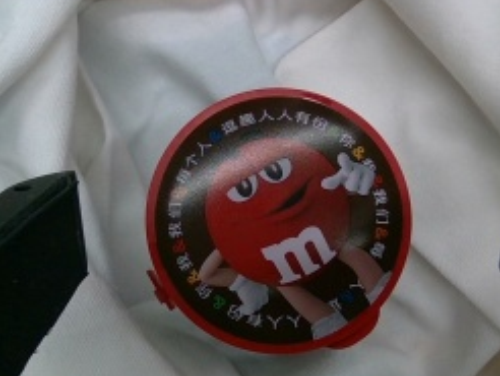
3 centimeters: is the round red candy tin at (x=281, y=204) wider than that? True or false?
true
Tell me how far into the scene the round red candy tin at (x=281, y=204) sits, measured from the camera. Tell me briefly.
The round red candy tin at (x=281, y=204) sits 10.4 centimeters from the camera.
